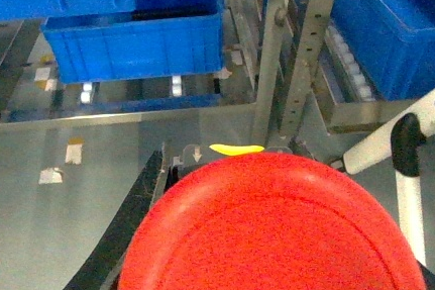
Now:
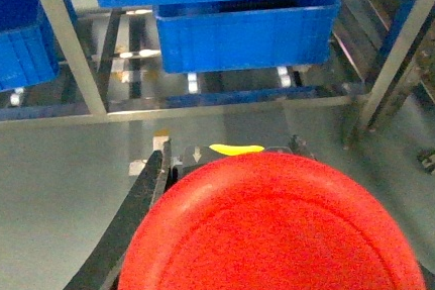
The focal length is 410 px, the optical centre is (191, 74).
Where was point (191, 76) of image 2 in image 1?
[86, 85]
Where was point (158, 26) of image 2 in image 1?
[47, 38]
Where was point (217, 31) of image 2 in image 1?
[105, 42]
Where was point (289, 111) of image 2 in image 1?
[203, 119]
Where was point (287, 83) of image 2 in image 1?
[179, 92]
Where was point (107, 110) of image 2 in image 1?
out of view
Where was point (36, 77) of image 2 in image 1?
out of view
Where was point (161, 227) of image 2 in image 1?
on the gripper
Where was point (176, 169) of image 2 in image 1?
on the gripper
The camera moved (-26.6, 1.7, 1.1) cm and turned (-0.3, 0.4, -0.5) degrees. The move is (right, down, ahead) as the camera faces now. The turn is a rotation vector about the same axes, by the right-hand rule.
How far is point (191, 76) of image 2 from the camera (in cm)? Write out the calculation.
In image 1: (86, 85)
Lens distortion: small
Without the rotation = (86, 85) rotated by (0.3, -0.4, 0.5) degrees = (83, 82)
Parallax in x = 83 - 191 = -108 px
Pixels from centre = 83 - 191 = -108 px
Depth = (focal length * move right - pixels from centre * move ahead) / parallax = (410 * (-26.6) - (-108) * 1.1) / (-108) = (-10906 - (-118.8)) / (-108) = -10787.2 / (-108) = 99.9 cm
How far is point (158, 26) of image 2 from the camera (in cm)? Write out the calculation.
In image 1: (47, 38)
Lens distortion: small
Without the rotation = (47, 38) rotated by (0.3, -0.4, 0.5) degrees = (44, 34)
Parallax in x = 44 - 158 = -114 px
Pixels from centre = 44 - 191 = -147 px
Depth = (focal length * move right - pixels from centre * move ahead) / parallax = (410 * (-26.6) - (-147) * 1.1) / (-114) = (-10906 - (-161.7)) / (-114) = -10744.3 / (-114) = 94.2 cm
